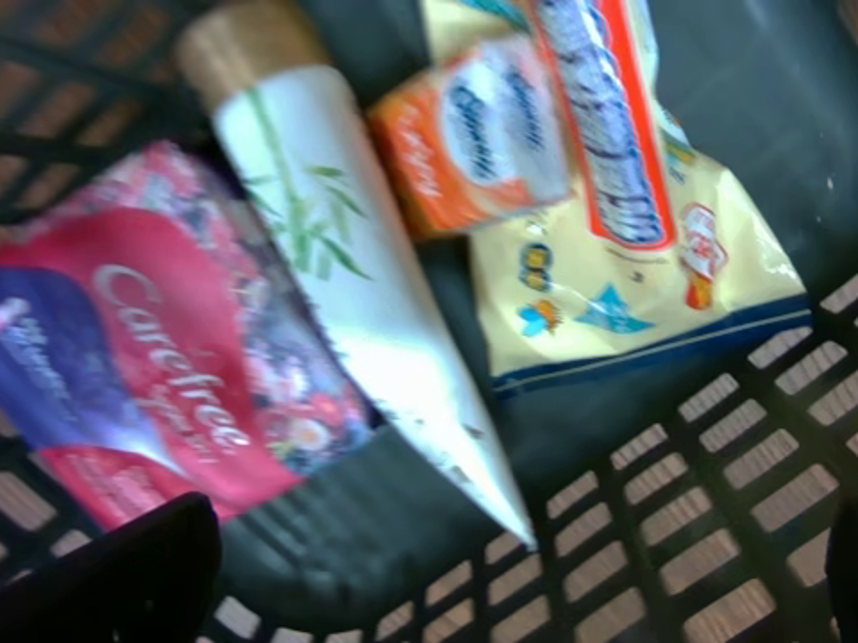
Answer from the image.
### Hooking the yellow foil snack bag at (642, 274) and towing it leftward across the picture would take it which way, toward the centre or away from the centre? Return JSON.
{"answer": "toward the centre"}

### Of the right or left border of the picture, which does the yellow foil snack bag at (642, 274) sit nearer to? Return JSON.
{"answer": "right"}

